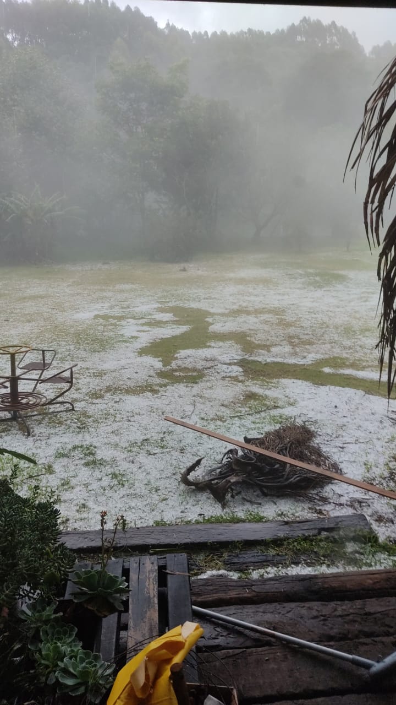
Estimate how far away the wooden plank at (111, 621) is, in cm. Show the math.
Endpoints: (119, 558), (103, 660)
Real span ≈ 22.6 cm
Apparent span = √((119 - 103)² + (660 - 558)²) = 103 px
Focal length ≈ 450 px
Depth = focal length × real span / apparent span = 450 × 22.6 / 103 = 98.7 cm
